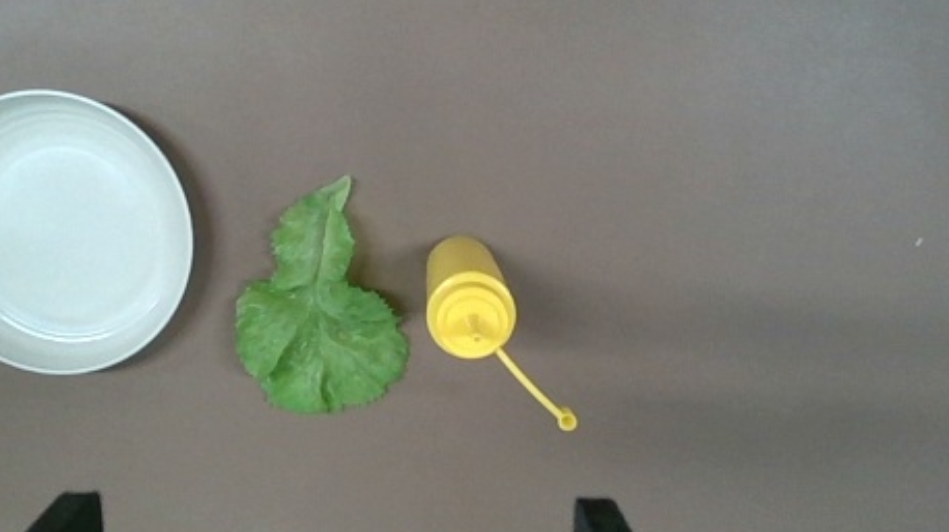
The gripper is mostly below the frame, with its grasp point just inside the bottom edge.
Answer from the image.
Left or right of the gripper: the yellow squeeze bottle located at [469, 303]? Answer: Right.
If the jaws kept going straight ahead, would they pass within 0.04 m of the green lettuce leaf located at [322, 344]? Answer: Nope.
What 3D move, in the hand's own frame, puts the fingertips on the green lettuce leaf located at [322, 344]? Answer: Left: 0.039 m, down: 0.071 m and forward: 0.396 m.
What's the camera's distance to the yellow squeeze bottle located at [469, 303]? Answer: 0.416 m.
